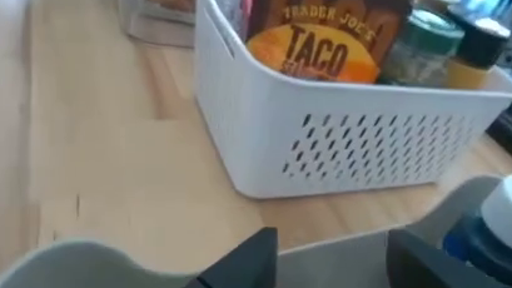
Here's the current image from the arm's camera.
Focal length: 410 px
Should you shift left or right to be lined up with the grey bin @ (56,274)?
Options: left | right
left
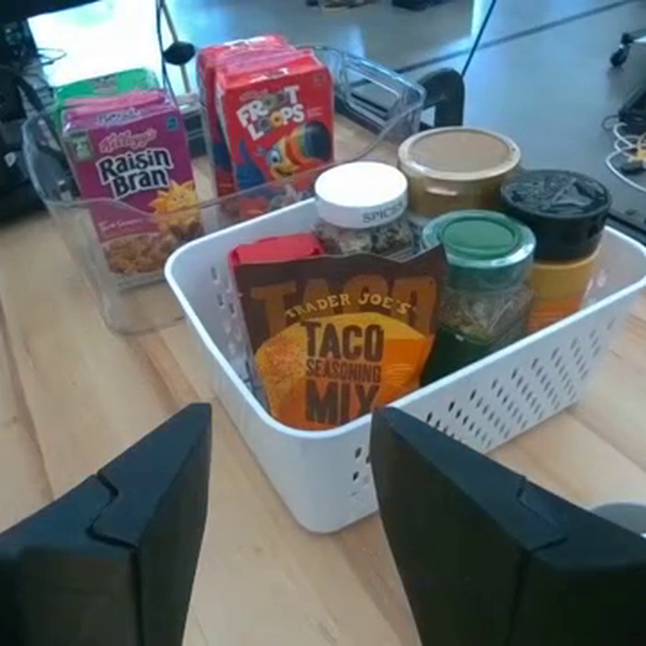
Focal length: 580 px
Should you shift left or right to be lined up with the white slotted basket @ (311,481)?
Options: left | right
right
